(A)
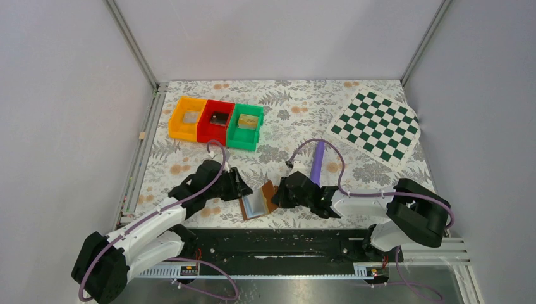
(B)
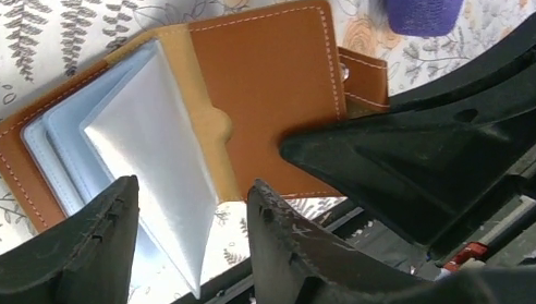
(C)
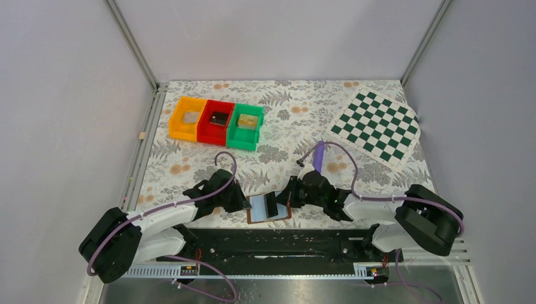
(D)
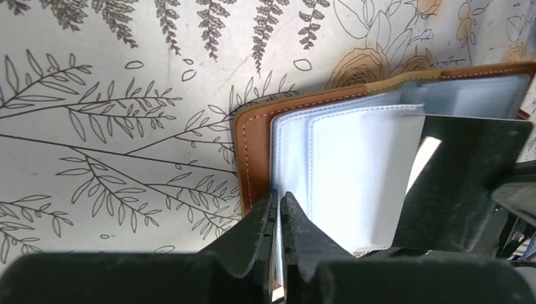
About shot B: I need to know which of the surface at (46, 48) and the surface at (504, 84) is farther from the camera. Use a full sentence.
Out of the surface at (46, 48) and the surface at (504, 84), the one further from the camera is the surface at (504, 84).
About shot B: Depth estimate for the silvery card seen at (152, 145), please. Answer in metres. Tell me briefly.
The silvery card seen at (152, 145) sits 0.191m from the camera.
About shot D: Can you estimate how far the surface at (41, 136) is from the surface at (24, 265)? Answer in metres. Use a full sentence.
The 3D distance between the surface at (24, 265) and the surface at (41, 136) comes to 0.076m.
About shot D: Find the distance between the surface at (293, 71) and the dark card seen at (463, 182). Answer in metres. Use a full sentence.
The vector from the surface at (293, 71) to the dark card seen at (463, 182) has a length of 0.092m.
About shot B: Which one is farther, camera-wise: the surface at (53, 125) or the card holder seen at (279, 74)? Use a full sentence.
Checking the surface at (53, 125) against the card holder seen at (279, 74), the farther from the camera turns out to be the card holder seen at (279, 74).
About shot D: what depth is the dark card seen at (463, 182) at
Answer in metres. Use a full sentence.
The camera sees the dark card seen at (463, 182) at a depth of 0.152m.
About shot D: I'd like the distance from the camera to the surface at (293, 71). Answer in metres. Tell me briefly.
The surface at (293, 71) appears at a camera distance of 0.134m.
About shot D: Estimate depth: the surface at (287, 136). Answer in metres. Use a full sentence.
The distance between the lens and the surface at (287, 136) is 0.133m.
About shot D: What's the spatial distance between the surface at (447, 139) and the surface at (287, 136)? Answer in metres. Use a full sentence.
The estimated distance from the surface at (287, 136) to the surface at (447, 139) is 0.069m.
